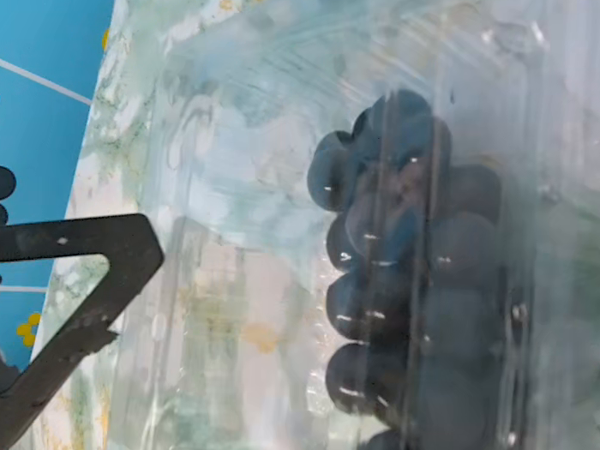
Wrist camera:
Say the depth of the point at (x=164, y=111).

About 328 mm.

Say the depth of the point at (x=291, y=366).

About 225 mm.

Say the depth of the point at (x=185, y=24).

About 324 mm.

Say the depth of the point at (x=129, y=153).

About 357 mm.

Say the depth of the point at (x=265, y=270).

About 244 mm.

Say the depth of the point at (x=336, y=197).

About 188 mm.

